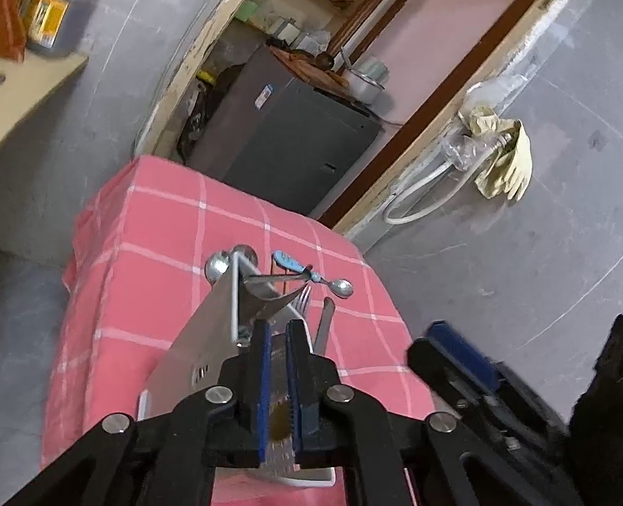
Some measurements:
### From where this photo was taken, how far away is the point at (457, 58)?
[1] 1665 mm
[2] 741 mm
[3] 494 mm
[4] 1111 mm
[4] 1111 mm

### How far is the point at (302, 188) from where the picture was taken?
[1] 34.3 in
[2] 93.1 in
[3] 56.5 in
[3] 56.5 in

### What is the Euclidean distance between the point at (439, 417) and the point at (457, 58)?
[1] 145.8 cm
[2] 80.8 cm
[1] 145.8 cm

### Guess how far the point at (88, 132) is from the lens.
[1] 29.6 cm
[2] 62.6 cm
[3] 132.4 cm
[2] 62.6 cm

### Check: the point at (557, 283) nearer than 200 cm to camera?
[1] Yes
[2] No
[1] Yes

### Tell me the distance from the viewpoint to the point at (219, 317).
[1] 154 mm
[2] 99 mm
[1] 154 mm

